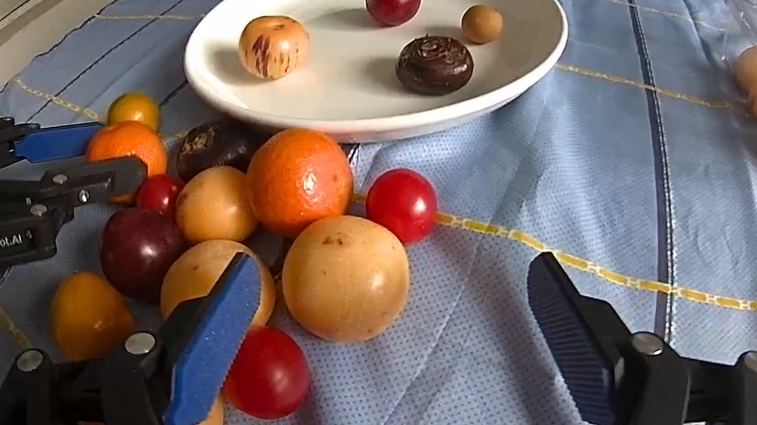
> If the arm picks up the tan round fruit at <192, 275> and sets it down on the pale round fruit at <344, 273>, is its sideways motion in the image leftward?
no
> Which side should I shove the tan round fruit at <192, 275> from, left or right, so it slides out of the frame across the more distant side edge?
left
